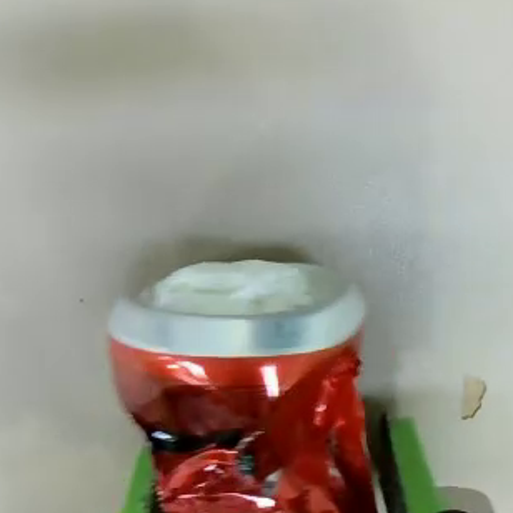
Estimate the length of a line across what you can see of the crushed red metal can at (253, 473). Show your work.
Actual size: about 4.5 cm
Edges: (157, 485), (369, 459)
Size in the image = sqrt((369 - 157)^2 + (485 - 459)^2) = 214 px
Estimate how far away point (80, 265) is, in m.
0.14
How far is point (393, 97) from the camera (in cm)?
13.6
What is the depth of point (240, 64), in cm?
13.2
